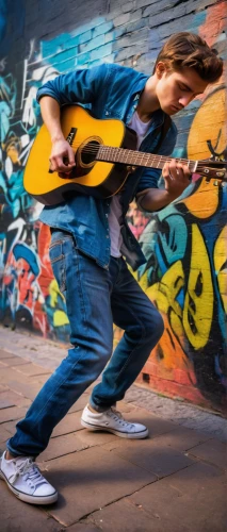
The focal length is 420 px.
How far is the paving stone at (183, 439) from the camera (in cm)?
230.1
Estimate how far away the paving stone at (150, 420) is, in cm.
248.9
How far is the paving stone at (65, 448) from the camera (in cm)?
214.5
